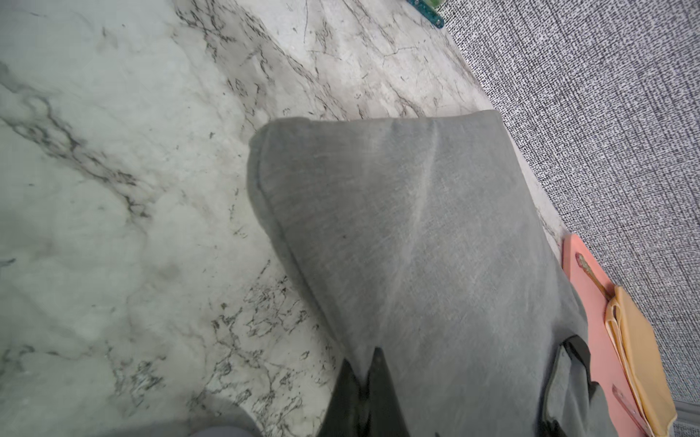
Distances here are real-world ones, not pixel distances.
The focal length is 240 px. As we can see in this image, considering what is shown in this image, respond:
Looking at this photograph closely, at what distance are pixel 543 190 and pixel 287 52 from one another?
1.671 ft

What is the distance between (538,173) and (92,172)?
0.61 metres

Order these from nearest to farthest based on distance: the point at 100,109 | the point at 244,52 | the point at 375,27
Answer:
the point at 100,109
the point at 244,52
the point at 375,27

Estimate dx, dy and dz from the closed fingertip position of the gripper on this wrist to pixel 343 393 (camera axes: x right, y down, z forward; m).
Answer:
(-0.003, -0.004, -0.025)

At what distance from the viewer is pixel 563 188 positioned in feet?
1.56

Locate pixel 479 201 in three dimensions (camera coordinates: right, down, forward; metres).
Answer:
(0.134, -0.019, 0.262)

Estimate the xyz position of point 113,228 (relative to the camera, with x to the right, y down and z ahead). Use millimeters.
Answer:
(-120, 4, 122)

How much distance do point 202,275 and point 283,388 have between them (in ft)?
0.26

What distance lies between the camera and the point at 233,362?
0.447 ft

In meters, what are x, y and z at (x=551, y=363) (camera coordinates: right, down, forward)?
(0.203, 0.139, 0.252)

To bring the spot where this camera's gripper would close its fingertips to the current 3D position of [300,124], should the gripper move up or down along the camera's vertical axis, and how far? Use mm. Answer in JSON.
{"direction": "up", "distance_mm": 114}

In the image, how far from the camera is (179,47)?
0.16 meters

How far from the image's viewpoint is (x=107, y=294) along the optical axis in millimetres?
116

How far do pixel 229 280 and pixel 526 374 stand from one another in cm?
26.3

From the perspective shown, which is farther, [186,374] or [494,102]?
[494,102]

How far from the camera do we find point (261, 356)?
0.14 meters

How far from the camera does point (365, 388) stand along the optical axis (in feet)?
0.24

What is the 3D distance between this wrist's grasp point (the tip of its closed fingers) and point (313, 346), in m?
0.08

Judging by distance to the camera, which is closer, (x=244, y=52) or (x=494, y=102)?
(x=244, y=52)

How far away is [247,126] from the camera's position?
0.17 m

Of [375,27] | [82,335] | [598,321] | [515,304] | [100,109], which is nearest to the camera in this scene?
[82,335]

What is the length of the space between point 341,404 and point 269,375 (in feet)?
0.32

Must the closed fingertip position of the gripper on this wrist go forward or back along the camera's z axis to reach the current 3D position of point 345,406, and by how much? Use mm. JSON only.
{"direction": "back", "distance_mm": 29}

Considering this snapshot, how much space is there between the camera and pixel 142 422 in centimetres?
11.3

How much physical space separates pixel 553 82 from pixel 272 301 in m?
0.52

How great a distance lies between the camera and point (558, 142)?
44.0 cm
